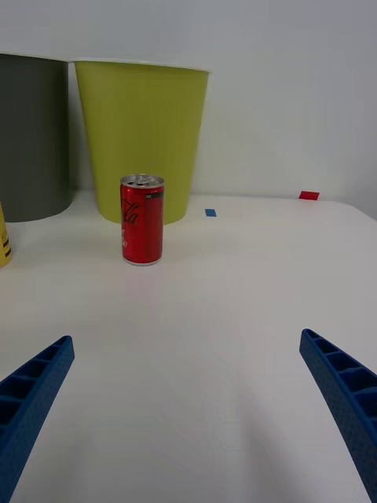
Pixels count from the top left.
> Do you know how wide the red can at <142, 219> is?
A) 9.7 centimeters B) 37.3 centimeters C) 5.0 centimeters D) 19.0 centimeters
C
> The red can at <142, 219> — real length?
A) 18.4 centimeters B) 11.1 centimeters C) 4.1 centimeters D) 6.7 centimeters
B
> Who is nearer to the camera, the light green bin at <141, 134> or the red can at <142, 219>?
A) the red can B) the light green bin
A
> how far away is the light green bin at <141, 134> from the gray bin at <31, 137>
A) 16.0 centimeters B) 7.7 centimeters
A
